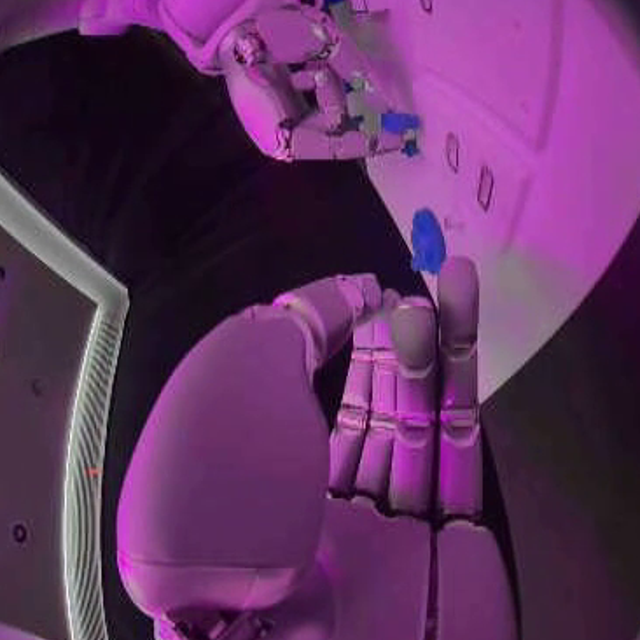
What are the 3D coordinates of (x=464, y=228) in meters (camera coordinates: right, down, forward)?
(0.123, -0.065, 0.178)

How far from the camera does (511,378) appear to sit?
0.157 metres

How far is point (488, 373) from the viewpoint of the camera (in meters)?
0.198

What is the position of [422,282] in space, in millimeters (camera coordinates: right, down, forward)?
(161, -50, 356)

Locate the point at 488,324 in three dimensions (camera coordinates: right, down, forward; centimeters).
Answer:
(14.9, -0.1, 18.0)

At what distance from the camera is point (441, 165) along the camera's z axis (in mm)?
169

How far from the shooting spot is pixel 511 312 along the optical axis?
5.56 inches

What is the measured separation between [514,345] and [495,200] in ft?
0.283

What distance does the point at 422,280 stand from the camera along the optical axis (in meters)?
0.356

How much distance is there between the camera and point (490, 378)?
7.71 inches

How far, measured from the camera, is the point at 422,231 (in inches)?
9.40

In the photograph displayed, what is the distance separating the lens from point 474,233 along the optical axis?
165 millimetres

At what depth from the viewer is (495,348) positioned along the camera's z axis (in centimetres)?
17.6
